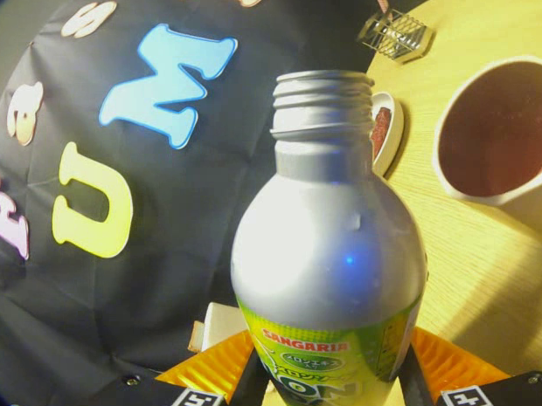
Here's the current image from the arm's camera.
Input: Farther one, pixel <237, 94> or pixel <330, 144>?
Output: pixel <237, 94>
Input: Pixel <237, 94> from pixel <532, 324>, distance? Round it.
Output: 0.73 meters
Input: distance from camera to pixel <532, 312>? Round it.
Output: 0.13 meters
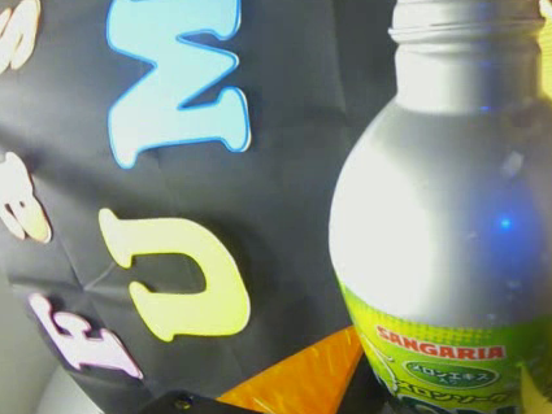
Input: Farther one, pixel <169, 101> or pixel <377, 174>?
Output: pixel <169, 101>
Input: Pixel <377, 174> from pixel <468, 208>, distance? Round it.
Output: 0.02 meters
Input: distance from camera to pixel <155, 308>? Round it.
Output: 0.88 meters
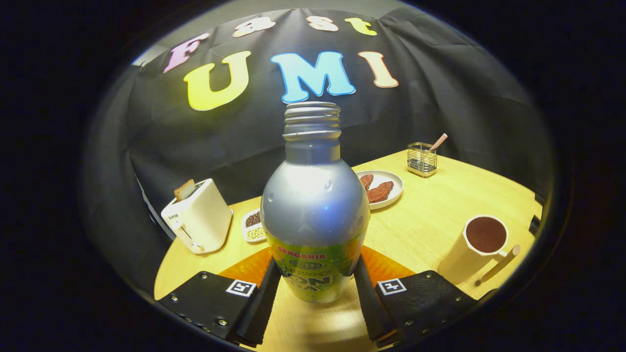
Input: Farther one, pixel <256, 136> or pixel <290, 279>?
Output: pixel <256, 136>
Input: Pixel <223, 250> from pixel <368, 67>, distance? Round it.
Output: 1.01 meters
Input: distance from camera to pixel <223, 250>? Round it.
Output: 0.31 meters
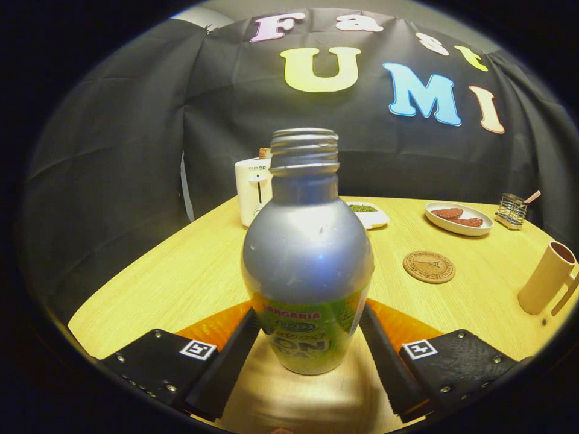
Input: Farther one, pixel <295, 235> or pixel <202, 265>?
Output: pixel <202, 265>
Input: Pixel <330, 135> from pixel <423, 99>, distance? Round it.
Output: 0.78 meters
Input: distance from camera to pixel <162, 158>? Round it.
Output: 0.66 meters
